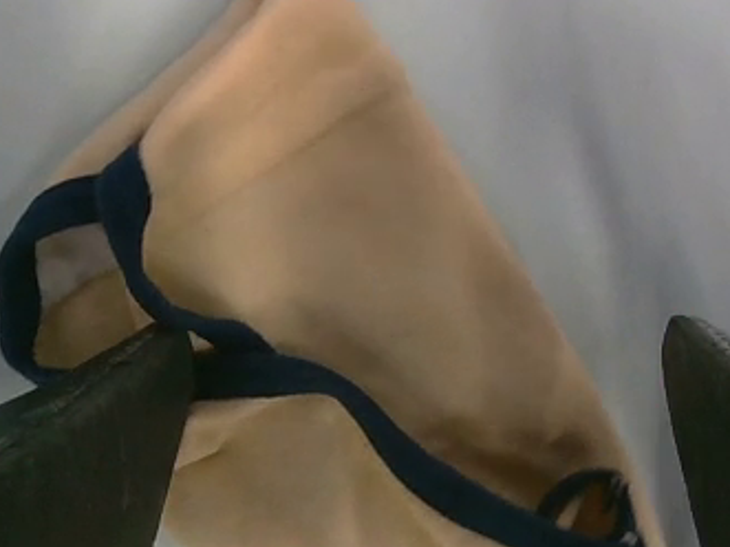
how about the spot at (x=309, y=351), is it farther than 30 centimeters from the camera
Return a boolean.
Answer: False
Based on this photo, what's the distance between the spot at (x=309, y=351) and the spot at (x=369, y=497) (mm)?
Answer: 31 millimeters
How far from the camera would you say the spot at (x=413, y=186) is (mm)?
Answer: 167 millimeters
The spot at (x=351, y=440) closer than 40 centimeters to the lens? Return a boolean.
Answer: True
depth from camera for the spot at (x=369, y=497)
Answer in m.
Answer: 0.168 meters
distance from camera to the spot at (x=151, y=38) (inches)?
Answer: 6.0 inches
